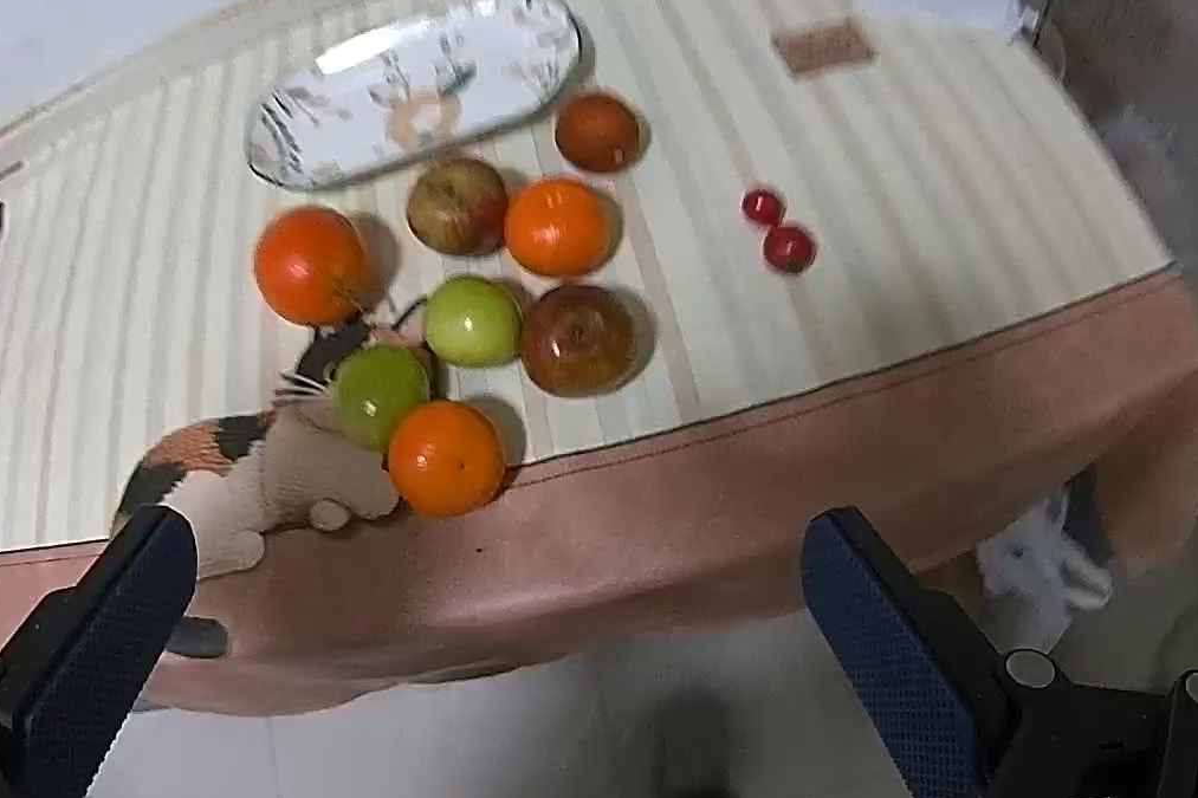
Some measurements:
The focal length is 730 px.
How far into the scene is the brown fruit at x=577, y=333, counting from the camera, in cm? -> The depth is 37.4 cm.
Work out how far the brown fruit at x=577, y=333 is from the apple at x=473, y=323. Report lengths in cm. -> I get 6.2 cm.
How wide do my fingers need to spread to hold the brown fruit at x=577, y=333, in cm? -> Just about 6.0 cm.
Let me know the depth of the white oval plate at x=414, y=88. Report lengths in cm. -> 56.4 cm.
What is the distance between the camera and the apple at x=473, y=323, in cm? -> About 40.3 cm.
